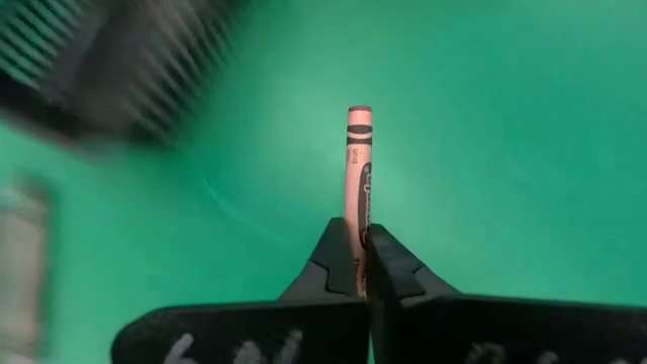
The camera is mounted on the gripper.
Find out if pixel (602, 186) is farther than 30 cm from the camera No.
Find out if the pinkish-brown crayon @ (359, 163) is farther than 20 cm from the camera No.
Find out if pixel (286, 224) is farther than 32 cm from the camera No.
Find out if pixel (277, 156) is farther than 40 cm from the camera No.
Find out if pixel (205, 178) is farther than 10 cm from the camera Yes.
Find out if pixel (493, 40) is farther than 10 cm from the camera Yes.
